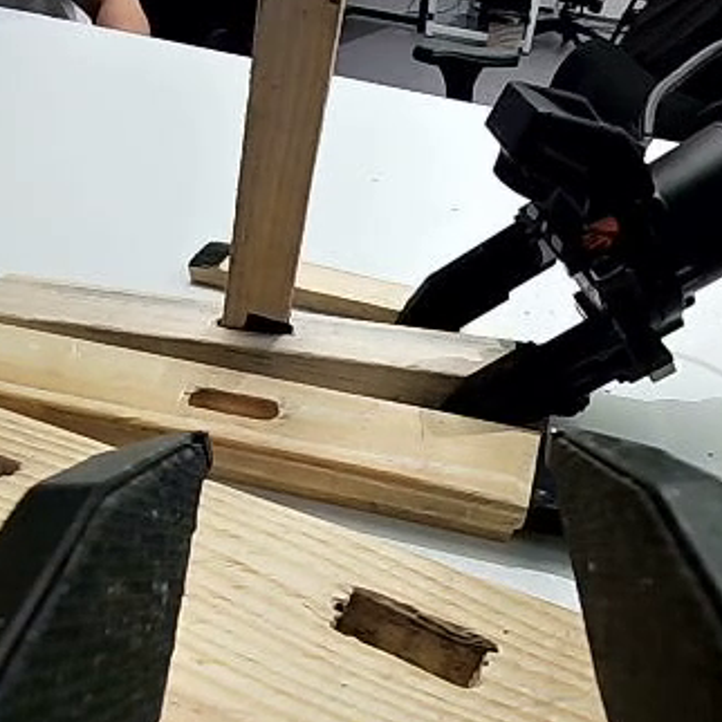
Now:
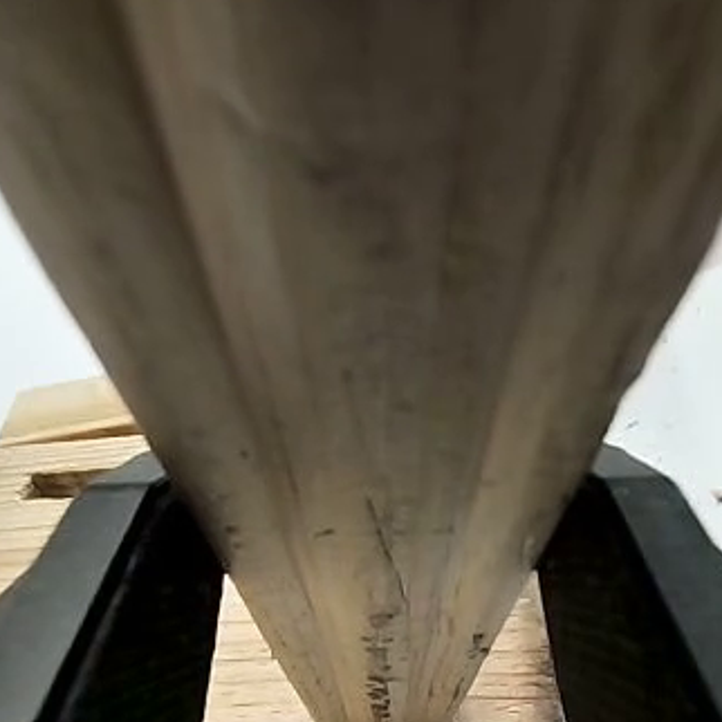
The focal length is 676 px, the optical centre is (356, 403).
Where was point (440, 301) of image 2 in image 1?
moved
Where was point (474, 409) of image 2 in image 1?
moved
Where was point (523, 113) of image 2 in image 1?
out of view
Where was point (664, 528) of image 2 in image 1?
on the gripper
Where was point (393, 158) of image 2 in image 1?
out of view
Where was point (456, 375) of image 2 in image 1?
moved
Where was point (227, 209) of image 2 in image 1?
out of view
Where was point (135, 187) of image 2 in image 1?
moved
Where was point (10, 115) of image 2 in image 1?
moved
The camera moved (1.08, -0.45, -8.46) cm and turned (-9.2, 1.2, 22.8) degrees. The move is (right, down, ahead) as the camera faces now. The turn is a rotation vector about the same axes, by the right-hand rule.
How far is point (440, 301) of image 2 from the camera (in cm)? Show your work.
In image 1: it moved, so can't triangulate
Depth: about 5.0 cm
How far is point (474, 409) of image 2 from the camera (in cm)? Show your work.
In image 1: it moved, so can't triangulate
Depth: about 5.7 cm
